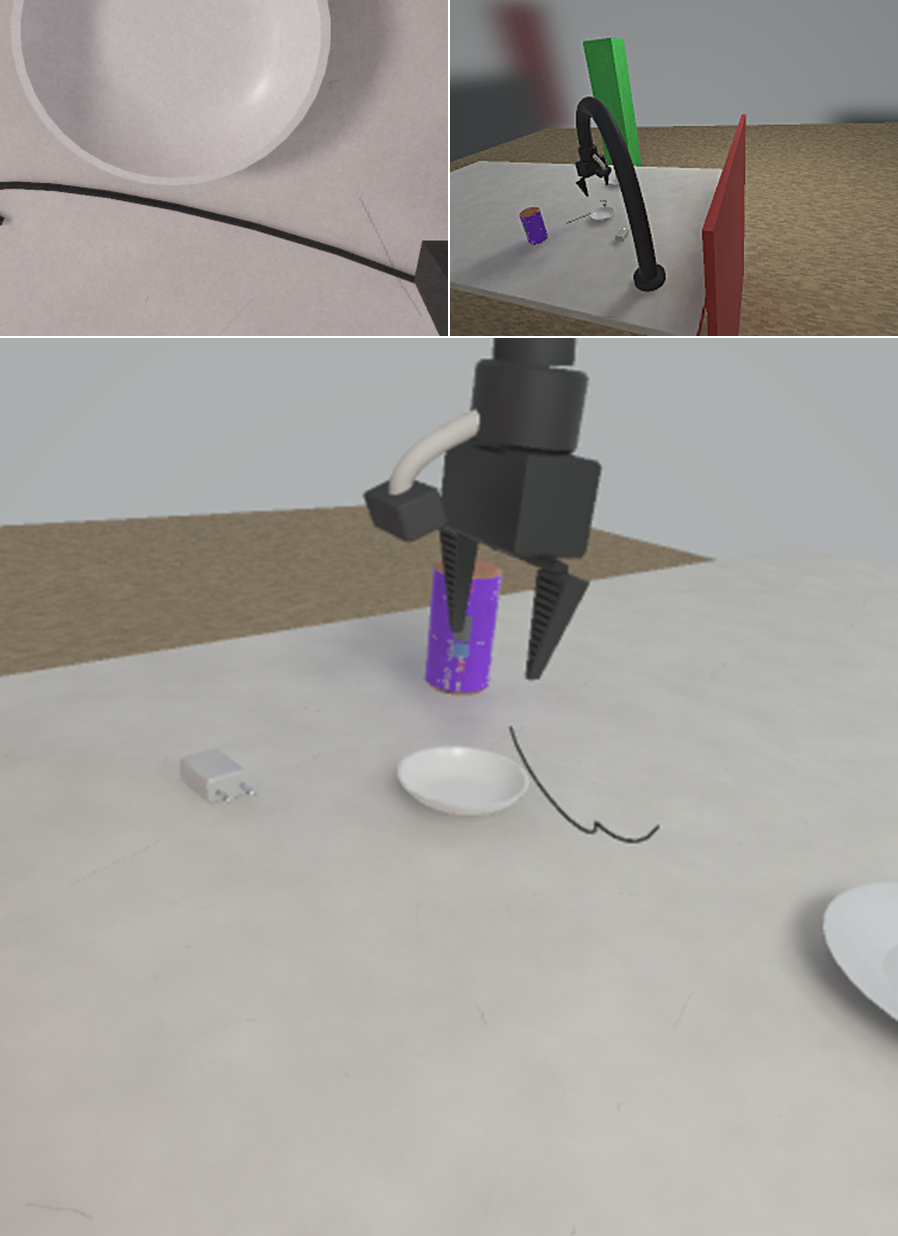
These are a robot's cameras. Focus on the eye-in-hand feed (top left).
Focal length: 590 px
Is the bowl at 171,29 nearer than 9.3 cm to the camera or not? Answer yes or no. no
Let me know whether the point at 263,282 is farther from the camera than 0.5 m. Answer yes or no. no
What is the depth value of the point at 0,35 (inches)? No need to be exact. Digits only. 8
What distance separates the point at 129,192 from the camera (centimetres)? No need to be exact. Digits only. 23
